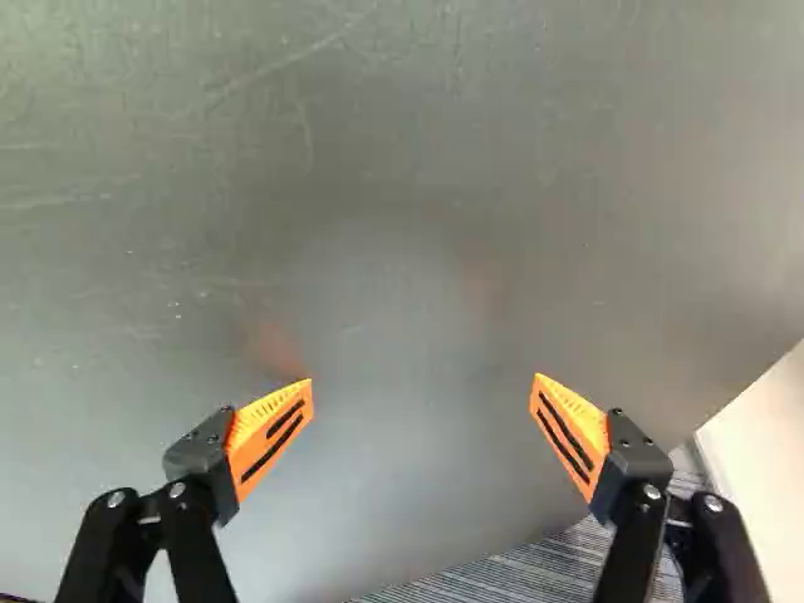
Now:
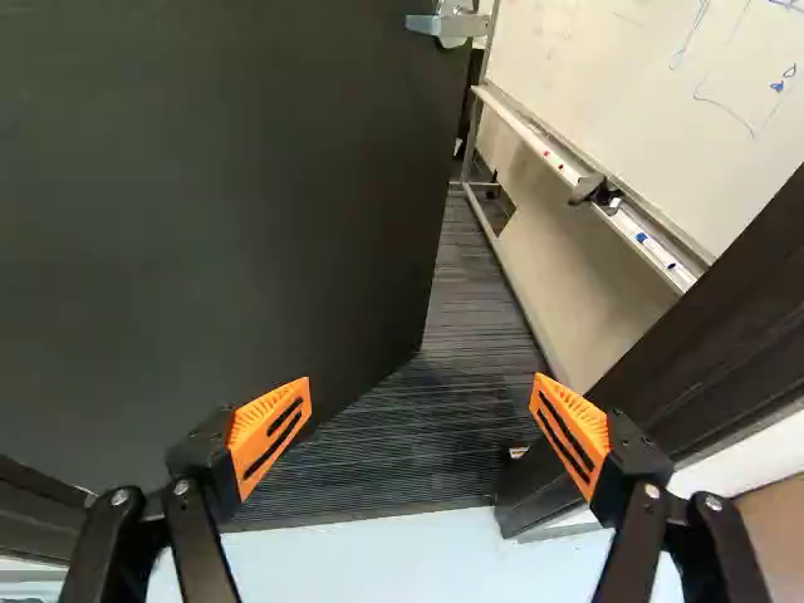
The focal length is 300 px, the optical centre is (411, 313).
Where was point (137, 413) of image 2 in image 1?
hidden
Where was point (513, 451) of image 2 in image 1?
out of view
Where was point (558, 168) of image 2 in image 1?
out of view
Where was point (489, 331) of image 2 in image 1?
hidden
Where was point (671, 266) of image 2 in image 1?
out of view
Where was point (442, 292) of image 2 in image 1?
hidden
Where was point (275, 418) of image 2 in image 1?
on the gripper
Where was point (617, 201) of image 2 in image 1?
out of view
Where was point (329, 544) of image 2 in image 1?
out of view
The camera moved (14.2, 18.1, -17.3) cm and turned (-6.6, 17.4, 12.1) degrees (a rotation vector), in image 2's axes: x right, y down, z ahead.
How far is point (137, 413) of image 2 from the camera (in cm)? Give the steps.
Match in image 1: hidden, so can't triangulate
Estimated depth ~ 50.3 cm
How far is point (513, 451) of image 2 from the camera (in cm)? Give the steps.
Match in image 1: out of view, so can't triangulate
Estimated depth ~ 90.3 cm
